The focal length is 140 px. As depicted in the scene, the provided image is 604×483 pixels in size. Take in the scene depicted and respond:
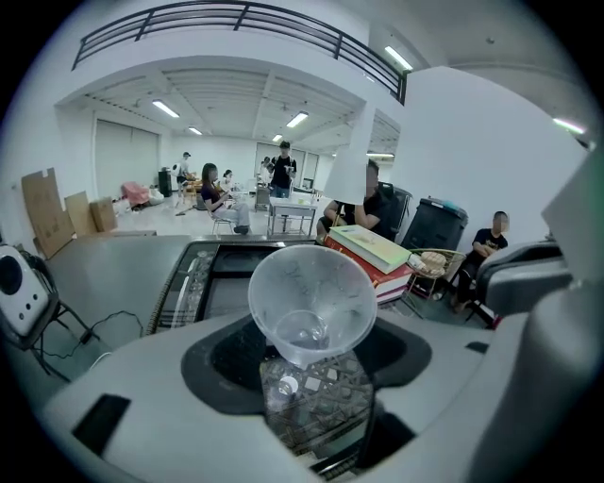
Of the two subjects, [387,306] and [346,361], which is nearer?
[346,361]

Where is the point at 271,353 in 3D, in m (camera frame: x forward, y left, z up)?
(0.194, 0.053, -0.182)

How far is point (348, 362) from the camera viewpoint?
0.676 feet

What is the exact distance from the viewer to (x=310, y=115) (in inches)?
115.09

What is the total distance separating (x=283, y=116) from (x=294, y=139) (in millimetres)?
1633

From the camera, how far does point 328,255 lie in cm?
9.1

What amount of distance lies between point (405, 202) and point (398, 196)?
0.638ft

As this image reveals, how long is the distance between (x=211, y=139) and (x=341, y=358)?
6.96 metres

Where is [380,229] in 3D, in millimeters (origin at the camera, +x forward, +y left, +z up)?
(1098, -638, 99)

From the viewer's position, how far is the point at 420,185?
1.90 meters

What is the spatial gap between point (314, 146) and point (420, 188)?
14.651ft

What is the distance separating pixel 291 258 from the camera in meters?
0.09

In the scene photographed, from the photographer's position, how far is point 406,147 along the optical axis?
79.35 inches

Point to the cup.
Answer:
(311, 303)

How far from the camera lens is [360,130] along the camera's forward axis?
6.106 ft

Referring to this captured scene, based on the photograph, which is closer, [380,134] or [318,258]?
[318,258]

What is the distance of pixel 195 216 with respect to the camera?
2.96 m

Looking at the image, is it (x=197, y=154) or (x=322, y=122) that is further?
(x=197, y=154)
